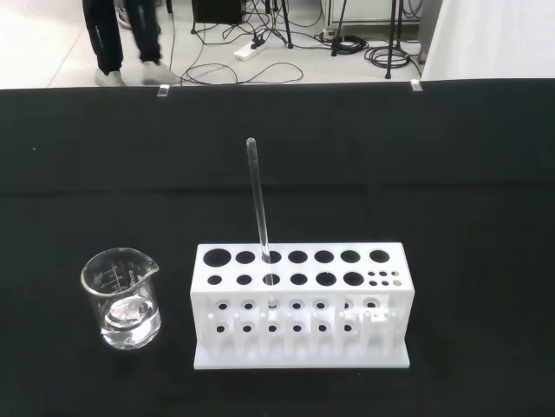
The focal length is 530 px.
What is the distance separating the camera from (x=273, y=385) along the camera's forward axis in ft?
1.818

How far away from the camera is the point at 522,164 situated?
33.39 inches

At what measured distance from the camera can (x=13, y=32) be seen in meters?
3.139

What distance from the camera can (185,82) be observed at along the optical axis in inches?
105.76

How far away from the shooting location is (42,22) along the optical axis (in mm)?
3249

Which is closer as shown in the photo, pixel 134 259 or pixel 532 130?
pixel 134 259

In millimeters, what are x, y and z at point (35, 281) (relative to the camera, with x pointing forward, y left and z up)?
(664, 304, -90)

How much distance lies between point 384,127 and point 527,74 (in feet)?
2.191

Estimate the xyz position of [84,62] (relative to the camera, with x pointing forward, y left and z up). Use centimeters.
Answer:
(283.2, 103.6, 77.6)

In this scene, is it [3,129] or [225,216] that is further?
[3,129]

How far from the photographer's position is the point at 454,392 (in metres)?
0.548

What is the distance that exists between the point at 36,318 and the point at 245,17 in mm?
2981

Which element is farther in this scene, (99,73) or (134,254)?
(99,73)

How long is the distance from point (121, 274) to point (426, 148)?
0.540 m

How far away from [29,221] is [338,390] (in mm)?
488

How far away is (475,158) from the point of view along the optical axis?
2.831ft

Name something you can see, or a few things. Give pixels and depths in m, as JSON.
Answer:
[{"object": "white rack", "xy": [299, 305], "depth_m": 0.559}]

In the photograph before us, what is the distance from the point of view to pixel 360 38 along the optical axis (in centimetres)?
300.6
